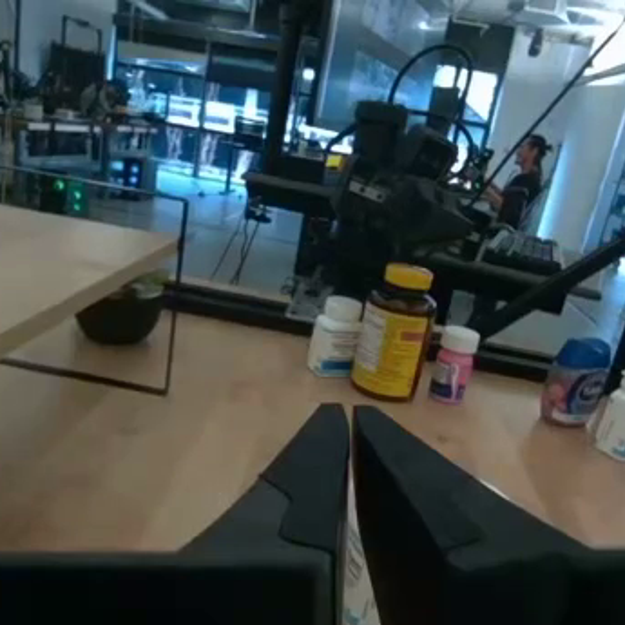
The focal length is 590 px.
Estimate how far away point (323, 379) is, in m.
0.64
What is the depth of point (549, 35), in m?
4.15
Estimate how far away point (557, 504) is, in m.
0.47
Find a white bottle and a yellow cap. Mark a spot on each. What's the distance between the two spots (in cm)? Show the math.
White bottle: pixel (337, 325), depth ≈ 63.0 cm
Yellow cap: pixel (410, 278), depth ≈ 58.7 cm
Difference across the image ≈ 8.4 cm
Depth difference = 63.0 − 58.7 = 4.3 cm
Total distance = √(difference across the image² + depth difference²) = √(8.4² + 4.3²) = 9.4 cm
